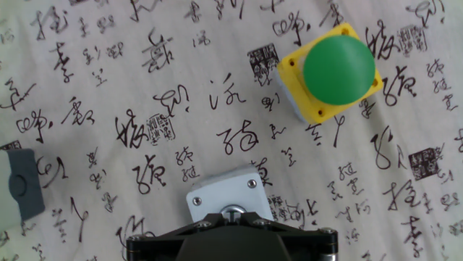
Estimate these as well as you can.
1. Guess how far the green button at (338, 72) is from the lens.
Maybe 27.4cm.
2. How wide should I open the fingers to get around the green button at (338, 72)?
Around 5.9cm, I'd say.
